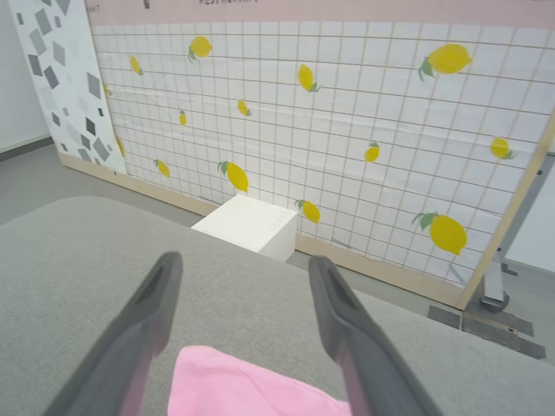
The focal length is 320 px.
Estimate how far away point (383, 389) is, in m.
0.07
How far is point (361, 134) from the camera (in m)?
0.73
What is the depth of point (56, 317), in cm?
35.7
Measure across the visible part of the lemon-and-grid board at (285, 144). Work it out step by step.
Actual size ≈ 123.1 cm
Opposite edges: (121, 144), (537, 144)
Size in pixels = 537 - 121 = 416 px
